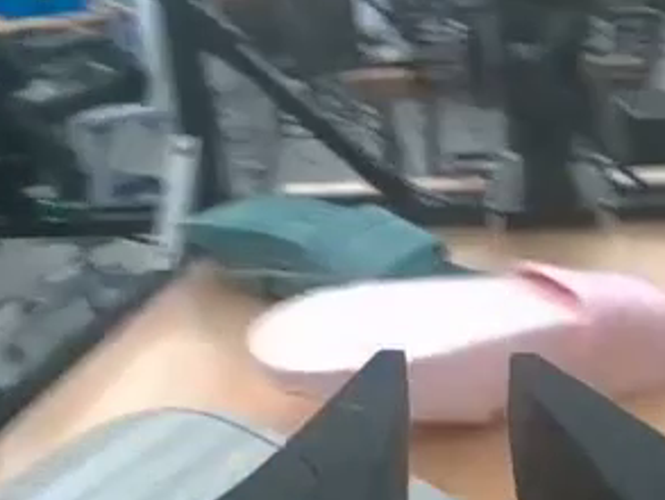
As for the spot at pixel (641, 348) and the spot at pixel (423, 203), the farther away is the spot at pixel (423, 203).
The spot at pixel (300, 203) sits 66cm from the camera.
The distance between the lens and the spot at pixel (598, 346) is 41cm.
